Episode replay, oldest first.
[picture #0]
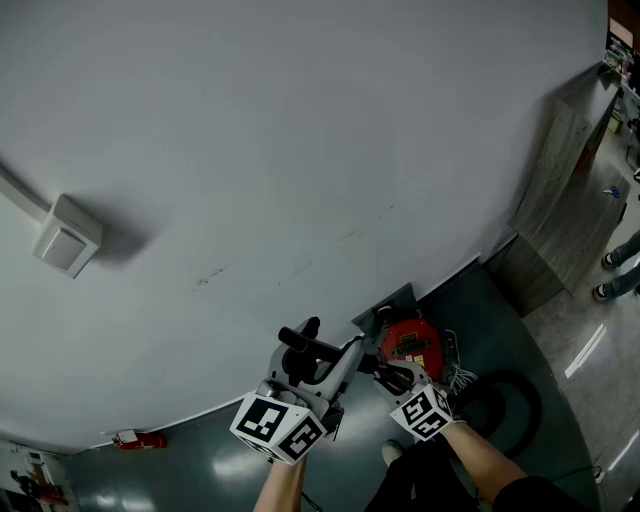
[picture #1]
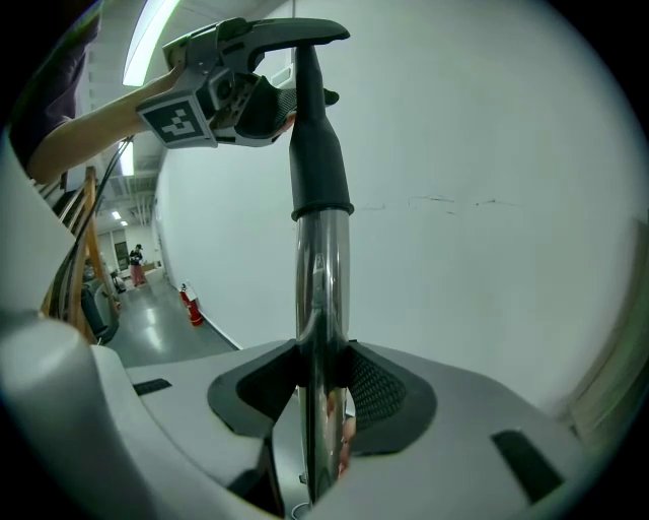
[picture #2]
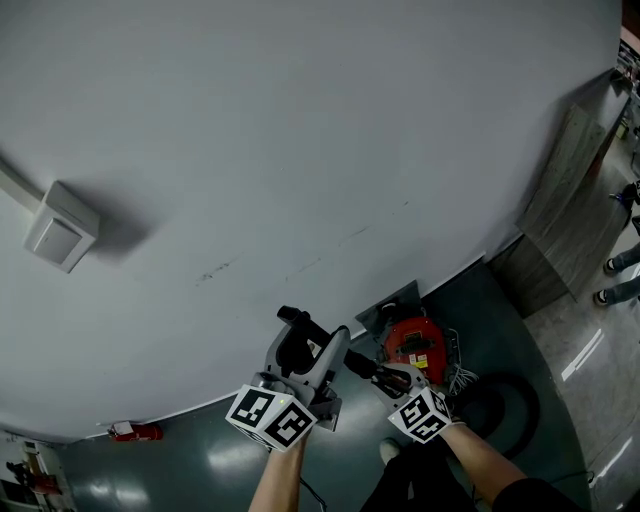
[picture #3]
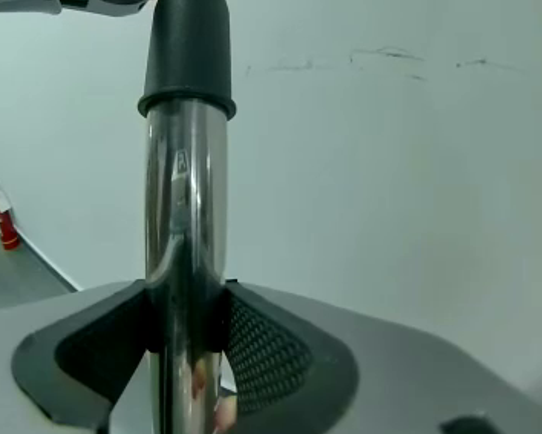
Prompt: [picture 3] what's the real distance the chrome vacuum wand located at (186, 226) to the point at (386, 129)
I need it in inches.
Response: 11.2 in

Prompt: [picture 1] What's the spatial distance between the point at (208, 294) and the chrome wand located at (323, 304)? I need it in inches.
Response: 49.3 in

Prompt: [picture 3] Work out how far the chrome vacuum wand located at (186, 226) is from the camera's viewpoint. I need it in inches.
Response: 3.5 in

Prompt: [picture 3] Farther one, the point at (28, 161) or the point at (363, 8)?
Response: the point at (28, 161)

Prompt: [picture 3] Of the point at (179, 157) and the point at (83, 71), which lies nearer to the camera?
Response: the point at (179, 157)

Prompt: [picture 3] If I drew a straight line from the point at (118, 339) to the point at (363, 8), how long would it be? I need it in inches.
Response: 14.4 in

